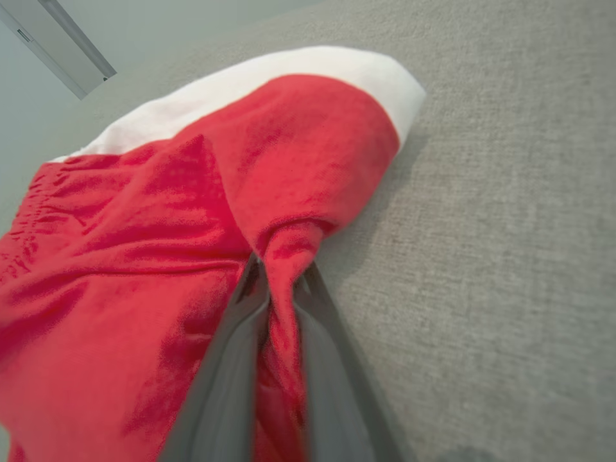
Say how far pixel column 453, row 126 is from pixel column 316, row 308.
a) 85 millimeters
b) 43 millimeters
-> a) 85 millimeters
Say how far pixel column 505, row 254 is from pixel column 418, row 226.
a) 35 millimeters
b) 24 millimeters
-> b) 24 millimeters
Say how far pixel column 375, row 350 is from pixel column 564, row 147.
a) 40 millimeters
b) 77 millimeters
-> b) 77 millimeters
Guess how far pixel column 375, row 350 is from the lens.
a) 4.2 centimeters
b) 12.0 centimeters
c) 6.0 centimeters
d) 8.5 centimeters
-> d) 8.5 centimeters
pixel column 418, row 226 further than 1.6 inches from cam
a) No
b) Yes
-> b) Yes
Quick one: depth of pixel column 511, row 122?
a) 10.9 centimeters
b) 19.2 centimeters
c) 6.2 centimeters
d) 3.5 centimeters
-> a) 10.9 centimeters
